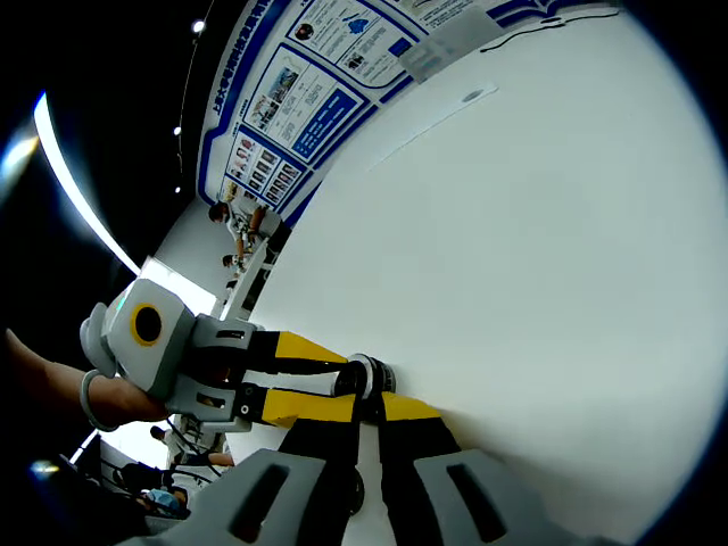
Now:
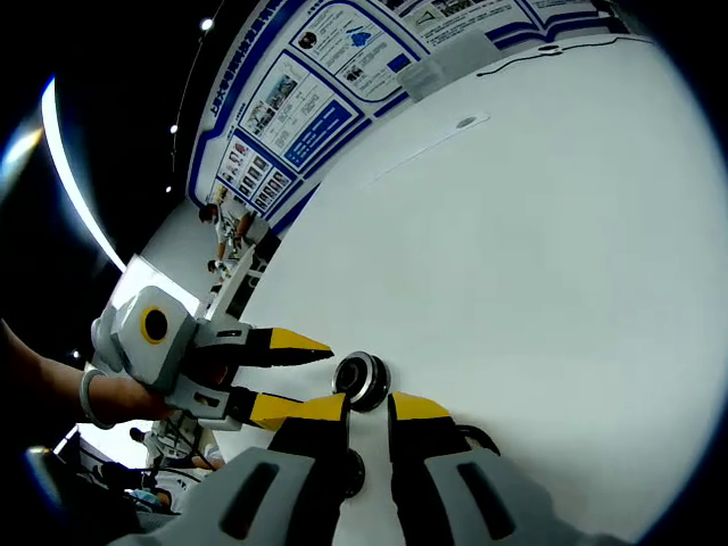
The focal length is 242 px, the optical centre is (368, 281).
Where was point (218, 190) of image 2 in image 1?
[228, 187]
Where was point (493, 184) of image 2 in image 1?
[506, 156]
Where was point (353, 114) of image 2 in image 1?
[358, 101]
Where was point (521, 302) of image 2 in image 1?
[548, 291]
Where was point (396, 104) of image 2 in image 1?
[401, 88]
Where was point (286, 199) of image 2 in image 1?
[297, 191]
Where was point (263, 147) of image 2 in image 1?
[270, 141]
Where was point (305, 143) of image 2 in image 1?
[312, 134]
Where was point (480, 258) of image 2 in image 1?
[497, 239]
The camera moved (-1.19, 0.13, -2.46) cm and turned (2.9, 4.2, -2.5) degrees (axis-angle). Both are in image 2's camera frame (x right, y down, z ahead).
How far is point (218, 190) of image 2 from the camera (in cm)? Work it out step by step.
Match in image 1: (228, 187)
Lens distortion: too large to triangulate
Depth by eye ≈ 321.4 cm
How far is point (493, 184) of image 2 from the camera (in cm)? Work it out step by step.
Match in image 1: (506, 156)
Lens distortion: too large to triangulate
Depth by eye ≈ 19.4 cm
